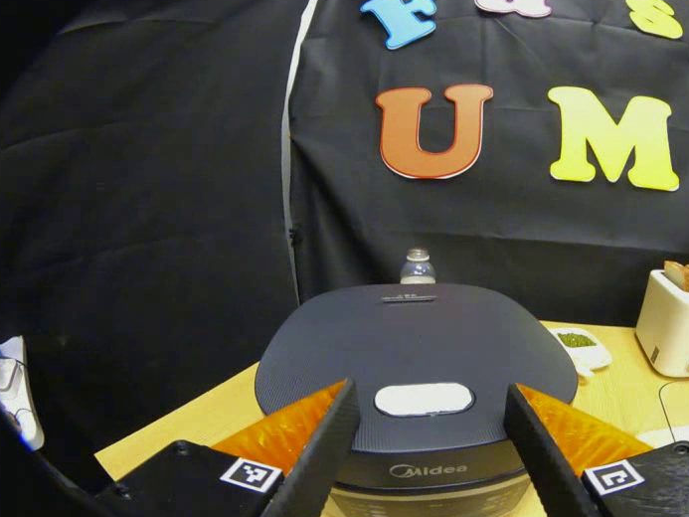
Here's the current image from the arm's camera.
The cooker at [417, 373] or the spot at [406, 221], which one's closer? the cooker at [417, 373]
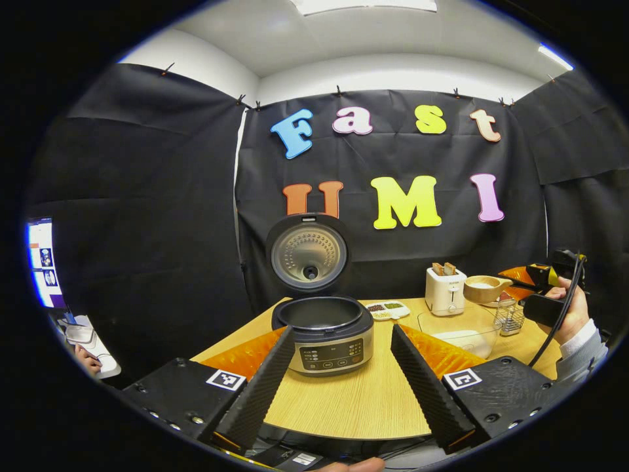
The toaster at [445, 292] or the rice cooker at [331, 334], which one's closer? the rice cooker
